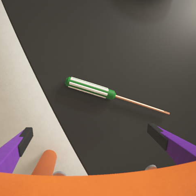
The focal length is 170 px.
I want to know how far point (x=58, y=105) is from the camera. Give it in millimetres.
~190 mm
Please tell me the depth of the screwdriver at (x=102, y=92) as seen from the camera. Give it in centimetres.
~18.8 cm
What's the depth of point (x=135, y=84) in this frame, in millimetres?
~207 mm
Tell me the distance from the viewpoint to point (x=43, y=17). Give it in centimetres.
~19.2 cm
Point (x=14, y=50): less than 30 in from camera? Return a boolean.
false
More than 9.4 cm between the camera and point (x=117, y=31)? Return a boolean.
true
